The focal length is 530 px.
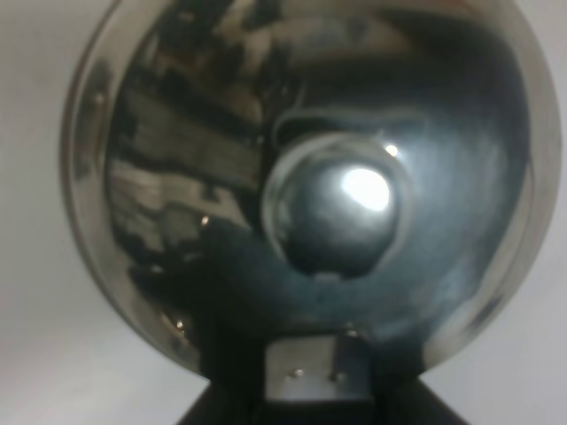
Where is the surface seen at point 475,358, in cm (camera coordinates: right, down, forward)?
(10.6, 7.8, 29.6)

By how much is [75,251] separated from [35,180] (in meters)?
0.043

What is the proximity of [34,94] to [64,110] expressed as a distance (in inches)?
0.53

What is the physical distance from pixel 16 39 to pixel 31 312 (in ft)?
0.374

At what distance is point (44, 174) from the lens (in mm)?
193

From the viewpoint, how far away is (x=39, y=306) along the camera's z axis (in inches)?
8.80

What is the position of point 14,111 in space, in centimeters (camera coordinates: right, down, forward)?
(-8.5, -3.3, 17.1)

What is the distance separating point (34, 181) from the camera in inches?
7.48

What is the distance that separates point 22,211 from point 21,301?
4.3 centimetres

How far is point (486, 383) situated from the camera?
29.5cm

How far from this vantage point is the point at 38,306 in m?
0.223

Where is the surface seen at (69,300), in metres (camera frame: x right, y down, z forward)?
(-0.093, 0.037, 0.236)

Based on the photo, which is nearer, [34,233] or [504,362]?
[34,233]

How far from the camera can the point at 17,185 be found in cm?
18.6

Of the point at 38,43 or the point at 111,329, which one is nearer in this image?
the point at 38,43

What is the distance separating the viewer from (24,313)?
0.719 feet

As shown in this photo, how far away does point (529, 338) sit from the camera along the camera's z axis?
0.288m

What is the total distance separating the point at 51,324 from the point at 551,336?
0.817ft

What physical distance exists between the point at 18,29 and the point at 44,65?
0.047 ft

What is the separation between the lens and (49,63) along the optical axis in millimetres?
172

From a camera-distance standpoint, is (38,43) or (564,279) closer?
(38,43)
